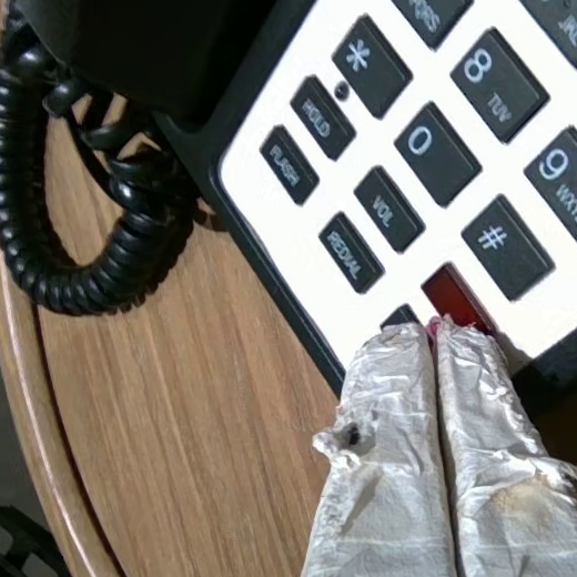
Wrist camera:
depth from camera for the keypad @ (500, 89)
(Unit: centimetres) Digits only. 11.1
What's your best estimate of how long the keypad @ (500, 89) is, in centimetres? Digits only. 1.5
